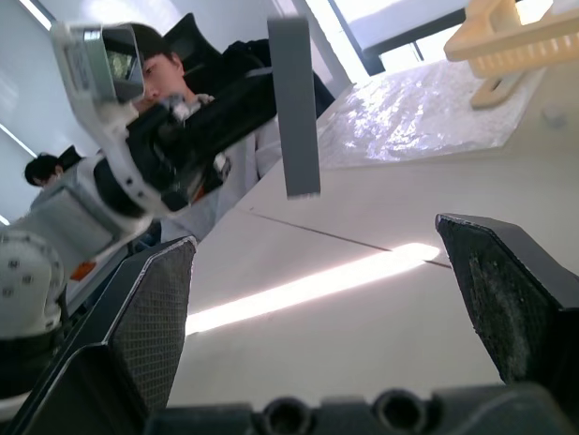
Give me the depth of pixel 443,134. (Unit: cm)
~47.9 cm

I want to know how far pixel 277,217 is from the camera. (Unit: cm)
~60.3 cm

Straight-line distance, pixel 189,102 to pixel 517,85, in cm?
~40.2 cm

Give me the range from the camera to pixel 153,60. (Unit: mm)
~801 mm

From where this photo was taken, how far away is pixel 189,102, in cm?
~21.2 cm

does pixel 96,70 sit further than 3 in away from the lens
Yes

